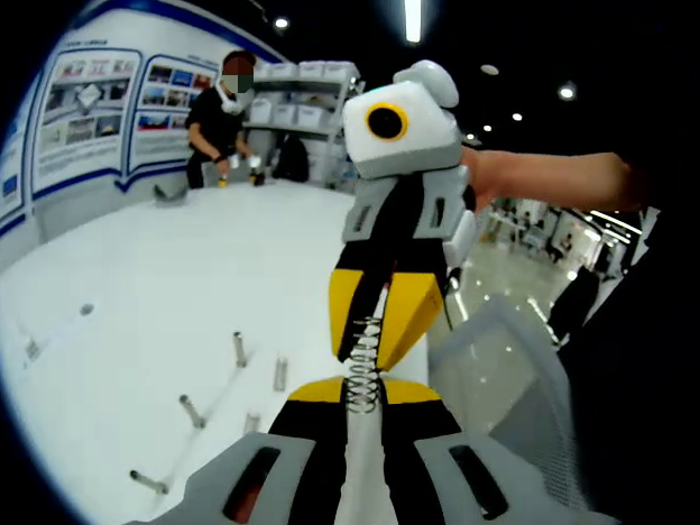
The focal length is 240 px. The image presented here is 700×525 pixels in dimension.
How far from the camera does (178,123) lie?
1598 mm

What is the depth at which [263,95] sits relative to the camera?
251.9 centimetres

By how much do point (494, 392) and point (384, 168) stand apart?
11.83 inches

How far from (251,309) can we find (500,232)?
19.953ft

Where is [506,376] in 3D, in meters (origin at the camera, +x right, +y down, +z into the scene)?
(0.205, 0.150, 0.238)

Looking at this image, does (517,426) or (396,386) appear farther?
(517,426)

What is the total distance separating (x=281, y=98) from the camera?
2900 mm

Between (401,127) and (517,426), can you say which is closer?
(401,127)

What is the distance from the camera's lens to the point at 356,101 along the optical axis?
127 millimetres

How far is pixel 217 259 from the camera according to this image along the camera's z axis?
508mm

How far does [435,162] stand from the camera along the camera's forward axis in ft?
0.456

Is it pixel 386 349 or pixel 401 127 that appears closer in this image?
pixel 386 349

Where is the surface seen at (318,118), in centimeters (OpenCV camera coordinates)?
(-34.3, -150.6, 215.3)

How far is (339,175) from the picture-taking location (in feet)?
10.105

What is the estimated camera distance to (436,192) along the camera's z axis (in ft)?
0.444

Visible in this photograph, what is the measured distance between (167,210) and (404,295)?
0.998 metres

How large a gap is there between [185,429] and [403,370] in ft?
1.044
